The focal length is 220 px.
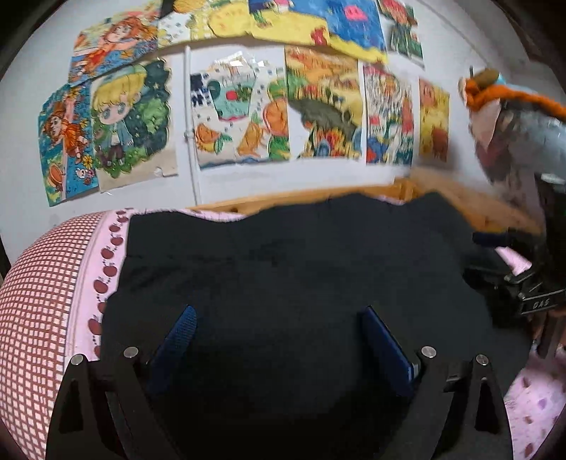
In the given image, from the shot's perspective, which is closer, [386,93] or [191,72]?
[191,72]

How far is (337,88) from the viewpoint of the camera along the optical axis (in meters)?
0.53

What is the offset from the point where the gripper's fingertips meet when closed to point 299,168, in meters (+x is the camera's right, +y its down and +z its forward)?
(0.058, -0.264, 0.489)

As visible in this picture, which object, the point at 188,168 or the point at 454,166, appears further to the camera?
the point at 454,166

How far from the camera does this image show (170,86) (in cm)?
40.2

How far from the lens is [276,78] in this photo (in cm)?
47.5

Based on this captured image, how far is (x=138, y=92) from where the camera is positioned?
377 millimetres

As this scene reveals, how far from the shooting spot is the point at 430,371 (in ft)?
0.18

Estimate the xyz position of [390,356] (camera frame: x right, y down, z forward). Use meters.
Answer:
(0.047, 0.047, 0.076)

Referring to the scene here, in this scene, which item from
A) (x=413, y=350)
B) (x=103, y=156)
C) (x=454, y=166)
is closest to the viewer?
(x=413, y=350)

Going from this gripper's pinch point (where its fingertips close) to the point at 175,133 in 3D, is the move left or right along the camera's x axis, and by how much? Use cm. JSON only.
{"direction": "left", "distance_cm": 27.2}

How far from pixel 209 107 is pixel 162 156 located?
18.1cm

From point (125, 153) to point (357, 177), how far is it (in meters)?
0.73

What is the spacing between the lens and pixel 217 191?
581 mm

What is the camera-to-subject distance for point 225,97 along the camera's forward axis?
467mm

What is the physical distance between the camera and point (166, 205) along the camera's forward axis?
54.8cm

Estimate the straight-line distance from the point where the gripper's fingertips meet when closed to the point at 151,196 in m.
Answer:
0.56

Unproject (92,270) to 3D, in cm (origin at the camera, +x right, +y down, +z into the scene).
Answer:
(-21.8, 2.8, 18.4)

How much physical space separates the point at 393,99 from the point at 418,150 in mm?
249

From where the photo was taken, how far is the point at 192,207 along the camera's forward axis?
1.842 ft

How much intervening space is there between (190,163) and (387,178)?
0.68 metres

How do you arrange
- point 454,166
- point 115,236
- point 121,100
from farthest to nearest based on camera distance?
point 454,166 → point 121,100 → point 115,236

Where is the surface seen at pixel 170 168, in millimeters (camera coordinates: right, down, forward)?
(-294, -207, 508)

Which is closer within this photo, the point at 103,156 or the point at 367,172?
the point at 103,156

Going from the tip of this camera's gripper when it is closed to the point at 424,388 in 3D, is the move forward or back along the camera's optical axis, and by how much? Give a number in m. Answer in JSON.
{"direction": "back", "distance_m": 0.083}

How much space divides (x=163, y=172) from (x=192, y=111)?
7.10 inches

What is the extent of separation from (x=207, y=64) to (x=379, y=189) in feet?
2.14
